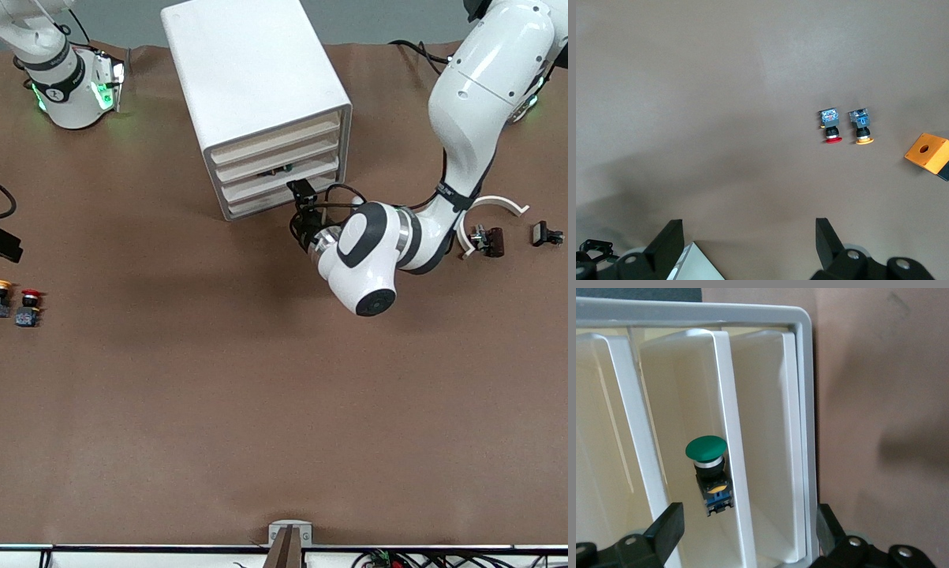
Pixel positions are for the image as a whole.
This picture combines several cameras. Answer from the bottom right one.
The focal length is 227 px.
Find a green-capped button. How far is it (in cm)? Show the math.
Location: (706, 448)
Edges: (706, 435), (706, 463)
Apparent size = 463 - 435 = 28 px
Physical size ~ 2.8 cm
Depth = focal length * physical size / apparent size = 227 * 2.8 / 28 = 22.7 cm
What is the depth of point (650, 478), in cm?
16.6
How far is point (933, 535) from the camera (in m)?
0.143
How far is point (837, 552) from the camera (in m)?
0.097
